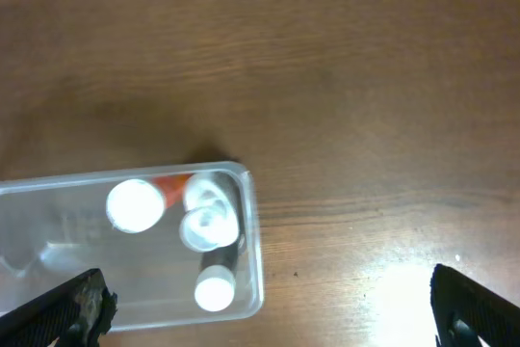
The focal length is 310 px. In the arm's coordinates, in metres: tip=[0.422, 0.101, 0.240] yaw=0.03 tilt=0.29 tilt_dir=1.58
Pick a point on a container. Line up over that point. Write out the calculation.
Container: at (36, 234)
Going straight down, the gripper lands at: (256, 172)
Offset right in the picture: about -0.252 m
Offset up in the picture: about -0.073 m
Picture right, in the arm's axes = (cos(yaw), sin(yaw)) = (cos(0.03), sin(0.03)) = (1.000, 0.030)
Picture up, in the arm's axes = (-sin(yaw), cos(yaw)) = (-0.030, 1.000)
Move = offset right * picture right + offset up * picture up = -0.252 * (1.000, 0.030) + (-0.073) * (-0.030, 1.000) = (-0.250, -0.081) m
New position = tip + move = (0.422, 0.101) + (-0.250, -0.081) = (0.172, 0.020) m
Length of the move = sqrt((-0.250)^2 + (-0.081)^2) = 0.263 m
Lined up before the move (within 0.02 m)? 0.263 >= 0.02, so no
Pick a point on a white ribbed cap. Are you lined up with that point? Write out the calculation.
White ribbed cap: at (216, 283)
Going straight down, the gripper lands at: (256, 172)
Offset right in the picture: about -0.031 m
Offset up in the picture: about -0.071 m
Picture right, in the arm's axes = (cos(yaw), sin(yaw)) = (cos(0.03), sin(0.03)) = (1.000, 0.030)
Picture up, in the arm's axes = (-sin(yaw), cos(yaw)) = (-0.030, 1.000)
Move = offset right * picture right + offset up * picture up = -0.031 * (1.000, 0.030) + (-0.071) * (-0.030, 1.000) = (-0.029, -0.072) m
New position = tip + move = (0.422, 0.101) + (-0.029, -0.072) = (0.393, 0.029) m
Length of the move = sqrt((-0.029)^2 + (-0.072)^2) = 0.078 m
Lined up (within 0.02 m)? 0.078 >= 0.02, so no
